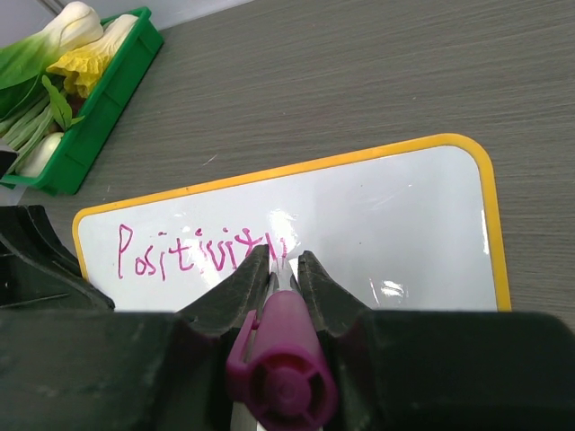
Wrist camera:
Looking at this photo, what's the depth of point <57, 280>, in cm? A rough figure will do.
Maybe 27 cm.
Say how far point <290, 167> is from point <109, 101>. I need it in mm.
Just about 504 mm.
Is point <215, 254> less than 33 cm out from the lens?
yes
